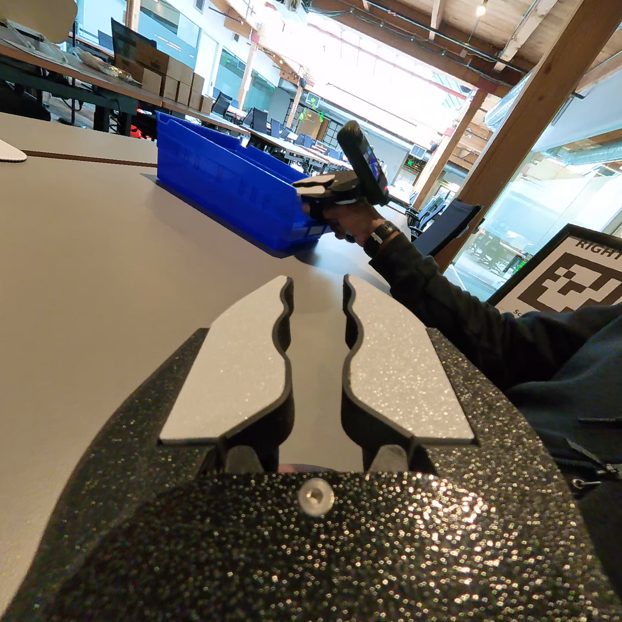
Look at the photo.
farther of the spot at column 17, row 463 and the spot at column 384, row 473:
spot at column 17, row 463
depth margin the spot at column 587, row 400 over the spot at column 465, row 553 (centimetres):
20.3
the spot at column 17, row 463 to the spot at column 98, row 84 straight line (centimetres):
211.5
the spot at column 564, row 176 observed depth (centimetres):
371.6
